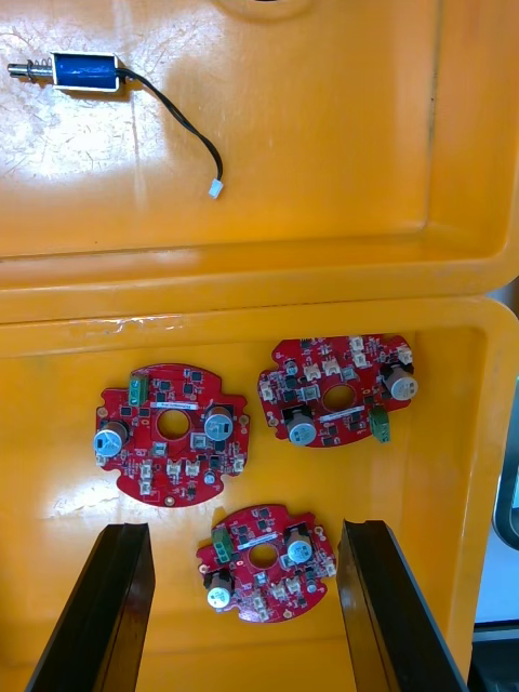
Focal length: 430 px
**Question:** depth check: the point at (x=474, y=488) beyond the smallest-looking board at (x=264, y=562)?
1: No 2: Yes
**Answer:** 1

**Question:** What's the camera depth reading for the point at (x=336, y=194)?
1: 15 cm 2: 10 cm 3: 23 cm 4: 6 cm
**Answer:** 3

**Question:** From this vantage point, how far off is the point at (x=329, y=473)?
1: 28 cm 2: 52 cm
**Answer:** 1

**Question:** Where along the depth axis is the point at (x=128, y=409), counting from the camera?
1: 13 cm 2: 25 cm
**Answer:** 2

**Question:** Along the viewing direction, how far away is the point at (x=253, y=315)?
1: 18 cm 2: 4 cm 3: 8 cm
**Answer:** 1

